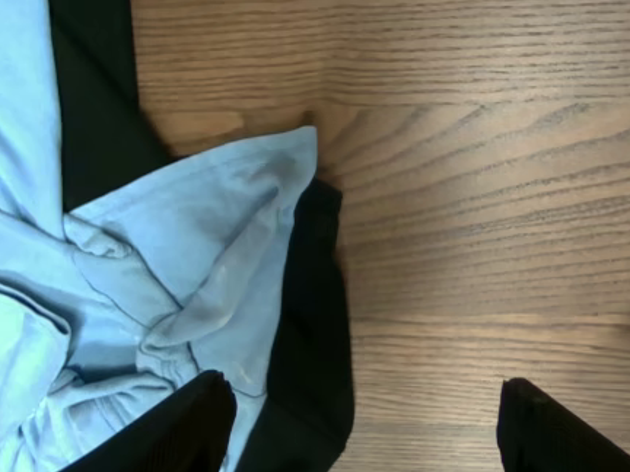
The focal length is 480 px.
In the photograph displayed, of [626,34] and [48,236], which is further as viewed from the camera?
[48,236]

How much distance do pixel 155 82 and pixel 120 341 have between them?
0.154 m

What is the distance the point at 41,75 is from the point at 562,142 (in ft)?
0.923

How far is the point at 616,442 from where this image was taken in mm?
271

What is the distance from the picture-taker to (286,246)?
0.267 meters

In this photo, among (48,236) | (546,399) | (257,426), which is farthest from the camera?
(257,426)

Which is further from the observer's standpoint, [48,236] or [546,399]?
[48,236]

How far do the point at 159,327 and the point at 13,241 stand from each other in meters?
0.097

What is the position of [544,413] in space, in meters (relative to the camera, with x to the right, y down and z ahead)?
(0.037, 0.028, 0.072)

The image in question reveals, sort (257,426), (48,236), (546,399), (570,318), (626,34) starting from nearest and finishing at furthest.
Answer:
(546,399)
(626,34)
(570,318)
(48,236)
(257,426)

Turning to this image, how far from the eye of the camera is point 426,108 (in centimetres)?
24.9

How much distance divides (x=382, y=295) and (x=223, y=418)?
0.627 ft

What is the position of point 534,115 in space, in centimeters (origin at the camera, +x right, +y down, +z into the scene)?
(11.6, -6.4, 23.9)

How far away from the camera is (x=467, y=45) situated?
9.38 inches

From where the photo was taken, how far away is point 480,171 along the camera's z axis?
0.251 meters

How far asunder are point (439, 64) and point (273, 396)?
0.708ft

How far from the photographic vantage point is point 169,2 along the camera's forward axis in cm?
26.3

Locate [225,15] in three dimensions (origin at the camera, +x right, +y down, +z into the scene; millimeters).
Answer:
(-48, -119, 259)

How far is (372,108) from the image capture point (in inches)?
10.04

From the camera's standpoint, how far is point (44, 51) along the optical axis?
0.870ft

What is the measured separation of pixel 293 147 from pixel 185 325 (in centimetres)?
11.8

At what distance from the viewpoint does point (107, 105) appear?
0.880 feet
